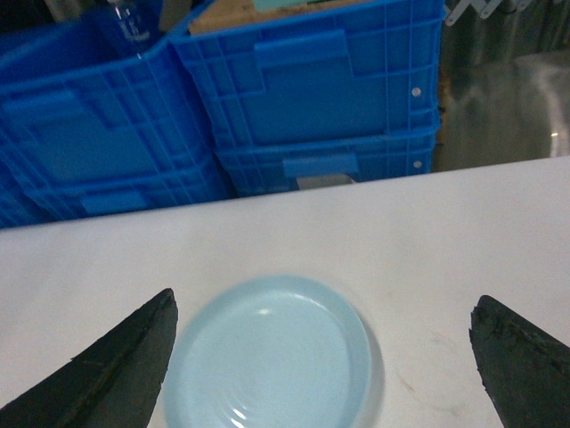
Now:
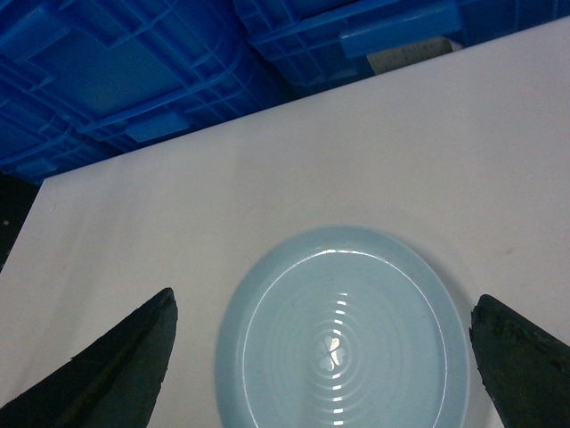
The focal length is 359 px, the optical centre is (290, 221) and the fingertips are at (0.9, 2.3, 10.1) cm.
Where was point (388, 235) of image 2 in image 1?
[316, 282]
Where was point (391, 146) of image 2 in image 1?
[314, 232]
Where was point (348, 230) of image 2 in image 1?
[286, 279]
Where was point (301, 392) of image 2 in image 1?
[238, 402]
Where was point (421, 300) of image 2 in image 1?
[338, 326]
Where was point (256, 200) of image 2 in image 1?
[204, 262]
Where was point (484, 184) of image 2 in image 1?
[374, 256]
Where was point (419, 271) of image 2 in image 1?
[337, 306]
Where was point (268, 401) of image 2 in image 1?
[208, 413]
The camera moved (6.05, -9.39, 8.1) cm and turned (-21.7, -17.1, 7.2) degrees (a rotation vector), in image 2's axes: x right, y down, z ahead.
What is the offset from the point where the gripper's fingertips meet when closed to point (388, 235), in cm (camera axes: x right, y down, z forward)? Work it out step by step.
In image 1: (316, 282)
Lens distortion: small
With the camera's turn undone = (316, 282) rotated by (21.7, 17.1, -7.2) degrees = (431, 132)
Parallax in y = 132 - 235 = -103 px
Pixels from centre = 132 - 221 = -89 px
Depth = (focal length * move down - pixels from centre * move ahead) / parallax = (359 * (-9.39) - (-89) * 8.1) / (-103) = (-3371.01 - (-720.9)) / (-103) = -2650.11 / (-103) = 25.7 cm
Right of the camera = (x - centre x) * depth / focal length = (388 - 290) * 25.7 / 359 = 7.0 cm
Down from the camera = (y - centre y) * depth / focal length = (235 - 221) * 25.7 / 359 = 1.0 cm
From the fingertips = (right, down, depth) - fingertips = (7.0, 1.0, 25.7) - (0.9, 2.3, 10.1) = (6.1, -1.3, 15.6) cm
Is that point where the fingertips would close? no
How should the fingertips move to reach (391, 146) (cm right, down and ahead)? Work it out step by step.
In image 1: (314, 232)
Lens distortion: small
With the camera's turn undone = (314, 232) rotated by (21.7, 17.1, -7.2) degrees = (426, 74)
Parallax in y = 74 - 146 = -72 px
Pixels from centre = 74 - 221 = -147 px
Depth = (focal length * move down - pixels from centre * move ahead) / parallax = (359 * (-9.39) - (-147) * 8.1) / (-72) = (-3371.01 - (-1190.7)) / (-72) = -2180.31 / (-72) = 30.3 cm
Right of the camera = (x - centre x) * depth / focal length = (391 - 290) * 30.3 / 359 = 8.5 cm
Down from the camera = (y - centre y) * depth / focal length = (146 - 221) * 30.3 / 359 = -6.3 cm
From the fingertips = (right, down, depth) - fingertips = (8.5, -6.3, 30.3) - (0.9, 2.3, 10.1) = (7.6, -8.6, 20.2) cm
Is that point where the fingertips would close? no
